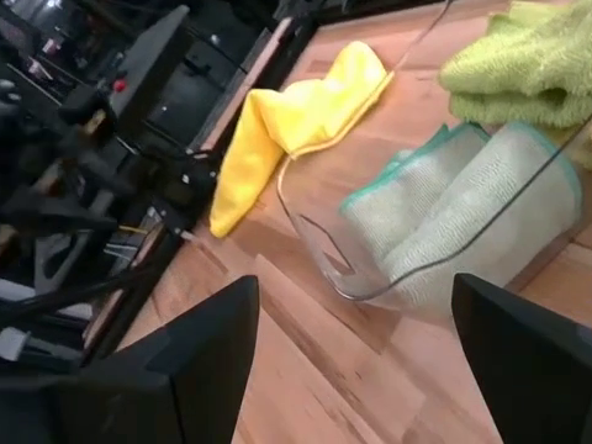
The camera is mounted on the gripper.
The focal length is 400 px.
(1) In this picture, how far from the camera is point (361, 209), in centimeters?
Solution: 30.9 cm or so.
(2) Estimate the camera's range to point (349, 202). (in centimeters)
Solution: About 31.5 cm from the camera.
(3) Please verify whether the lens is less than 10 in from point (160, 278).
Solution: No
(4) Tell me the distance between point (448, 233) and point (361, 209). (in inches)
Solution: Roughly 4.2 in in a straight line.
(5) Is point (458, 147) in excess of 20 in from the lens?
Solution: No
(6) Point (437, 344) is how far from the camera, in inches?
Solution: About 10.8 in.
